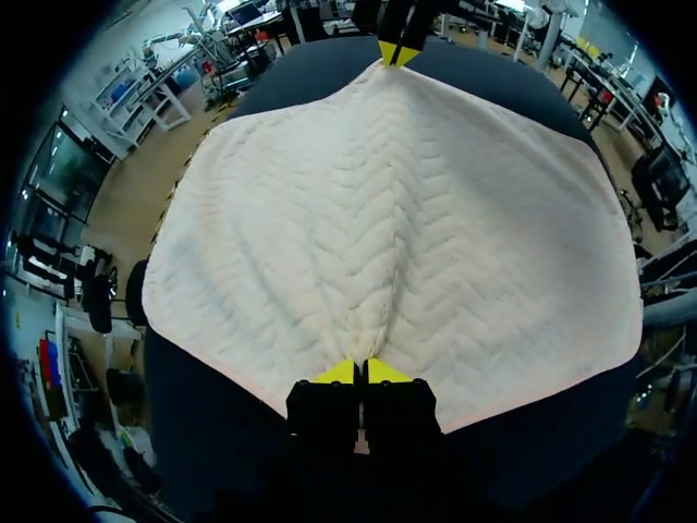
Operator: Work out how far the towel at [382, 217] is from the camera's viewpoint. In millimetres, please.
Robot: 160 millimetres
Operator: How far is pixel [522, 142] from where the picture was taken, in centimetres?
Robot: 18.1 centimetres
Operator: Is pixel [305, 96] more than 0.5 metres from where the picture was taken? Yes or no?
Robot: no
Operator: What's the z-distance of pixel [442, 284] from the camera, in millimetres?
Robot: 153 millimetres
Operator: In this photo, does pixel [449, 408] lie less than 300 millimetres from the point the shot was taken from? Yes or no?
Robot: yes
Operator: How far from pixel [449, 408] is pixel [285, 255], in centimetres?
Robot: 17.6 centimetres
